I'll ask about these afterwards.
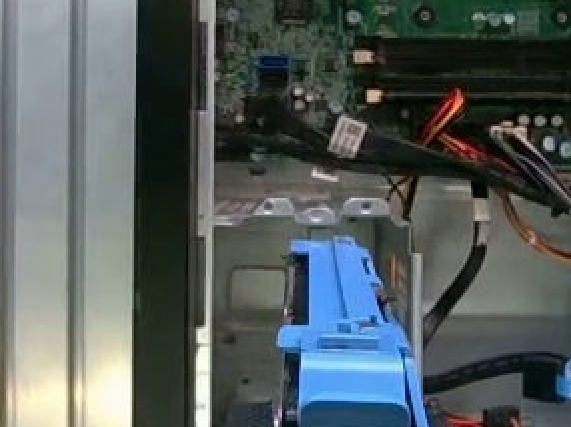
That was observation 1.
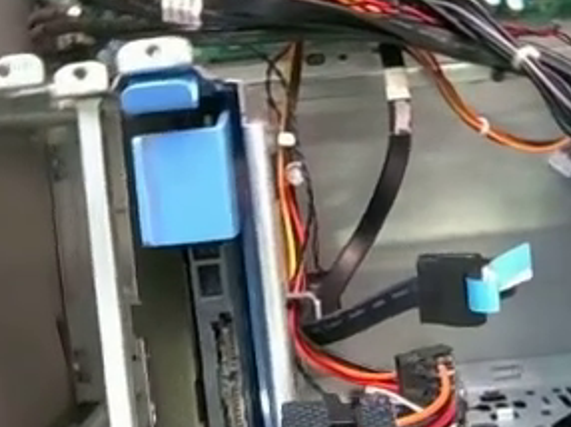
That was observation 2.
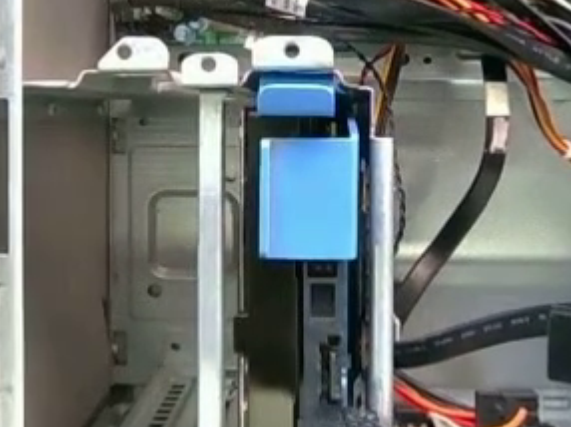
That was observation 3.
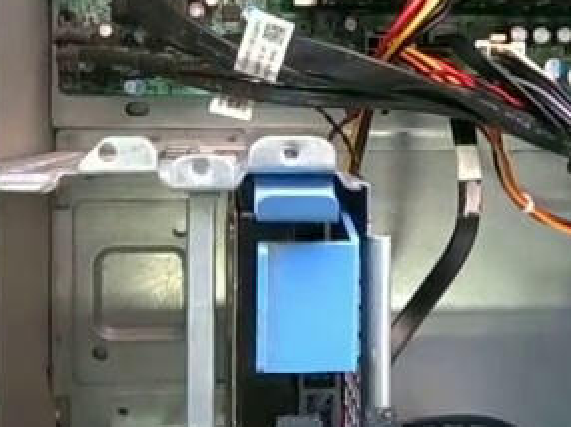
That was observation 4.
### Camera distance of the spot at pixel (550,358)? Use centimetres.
33 centimetres

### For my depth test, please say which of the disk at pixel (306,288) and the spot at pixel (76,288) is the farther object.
the spot at pixel (76,288)

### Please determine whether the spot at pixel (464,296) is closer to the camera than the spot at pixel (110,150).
nope

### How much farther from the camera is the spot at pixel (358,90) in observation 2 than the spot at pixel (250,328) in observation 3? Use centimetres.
15 centimetres

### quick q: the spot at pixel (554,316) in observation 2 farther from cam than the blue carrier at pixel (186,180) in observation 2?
yep

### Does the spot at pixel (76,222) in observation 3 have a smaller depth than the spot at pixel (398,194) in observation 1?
yep

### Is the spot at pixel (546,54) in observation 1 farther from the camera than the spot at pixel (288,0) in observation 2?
yep

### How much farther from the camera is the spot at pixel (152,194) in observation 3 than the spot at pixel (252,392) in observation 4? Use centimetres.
16 centimetres

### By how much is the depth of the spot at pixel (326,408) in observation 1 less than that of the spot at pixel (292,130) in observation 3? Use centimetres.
5 centimetres

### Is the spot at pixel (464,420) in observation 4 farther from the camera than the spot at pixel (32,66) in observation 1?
nope

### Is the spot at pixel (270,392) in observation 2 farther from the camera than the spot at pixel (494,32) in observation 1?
nope

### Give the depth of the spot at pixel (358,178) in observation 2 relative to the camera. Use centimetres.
34 centimetres

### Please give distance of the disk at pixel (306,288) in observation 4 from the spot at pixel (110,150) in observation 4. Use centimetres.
5 centimetres

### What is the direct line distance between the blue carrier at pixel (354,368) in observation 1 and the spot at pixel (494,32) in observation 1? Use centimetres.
34 centimetres

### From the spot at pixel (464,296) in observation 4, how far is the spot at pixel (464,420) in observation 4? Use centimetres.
12 centimetres

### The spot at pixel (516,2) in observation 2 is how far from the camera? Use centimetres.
31 centimetres

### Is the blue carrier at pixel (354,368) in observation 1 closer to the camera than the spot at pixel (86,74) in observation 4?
yep

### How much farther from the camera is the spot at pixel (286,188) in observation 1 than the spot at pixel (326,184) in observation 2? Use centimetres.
10 centimetres

